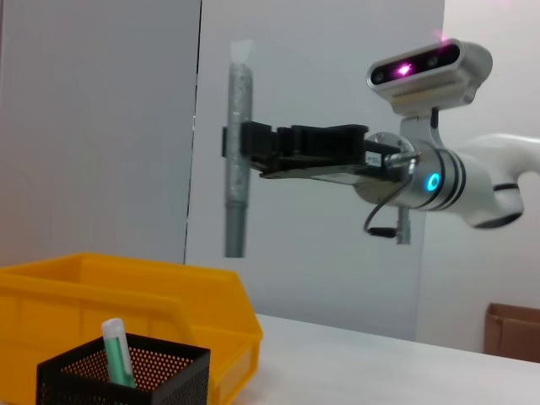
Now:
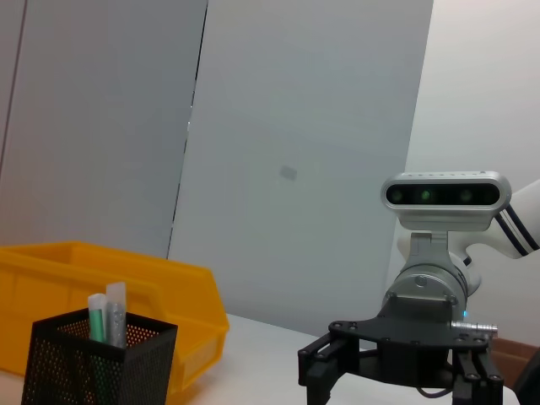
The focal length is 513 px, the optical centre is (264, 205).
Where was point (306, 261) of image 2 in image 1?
[334, 249]
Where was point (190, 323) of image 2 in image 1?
[219, 334]
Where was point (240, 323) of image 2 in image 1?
[269, 323]
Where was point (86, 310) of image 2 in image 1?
[101, 339]
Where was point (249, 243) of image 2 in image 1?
[270, 236]
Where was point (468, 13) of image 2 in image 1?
out of view
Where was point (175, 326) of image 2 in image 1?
[208, 351]
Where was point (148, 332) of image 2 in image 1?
[176, 360]
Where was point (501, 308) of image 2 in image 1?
[529, 276]
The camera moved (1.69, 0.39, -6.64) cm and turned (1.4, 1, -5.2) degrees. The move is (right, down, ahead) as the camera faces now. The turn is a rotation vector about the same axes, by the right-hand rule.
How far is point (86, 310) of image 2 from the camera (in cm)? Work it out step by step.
Same point in image 1: (101, 339)
Lens distortion: small
Without the rotation = (101, 339) rotated by (-1.4, -1, 5.2) degrees = (78, 337)
Parallax in y = 337 - 310 = 27 px
Pixels from centre = 337 - 205 = 132 px
Depth = (focal length * move down - pixels from centre * move ahead) / parallax = (513 * 0.39 - 132 * (-6.64)) / 27 = (200.07 - (-876.48)) / 27 = 1076.55 / 27 = 39.9 cm
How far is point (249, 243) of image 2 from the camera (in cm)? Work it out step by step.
Same point in image 1: (270, 236)
Lens distortion: small
Without the rotation = (270, 236) rotated by (-1.4, -1, 5.2) degrees = (258, 249)
Parallax in x = 258 - 249 = 9 px, too small to triangulate
Depth by eye ≈ 95.0 cm
